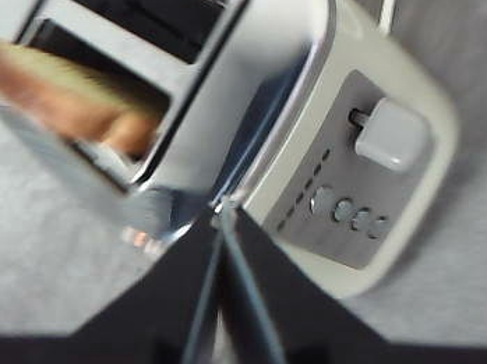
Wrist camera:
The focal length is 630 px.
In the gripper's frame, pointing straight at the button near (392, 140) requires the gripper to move down.
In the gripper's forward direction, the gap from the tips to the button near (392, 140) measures 12.2 centimetres.
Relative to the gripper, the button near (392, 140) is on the right.
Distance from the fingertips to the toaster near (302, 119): 13.0 centimetres.
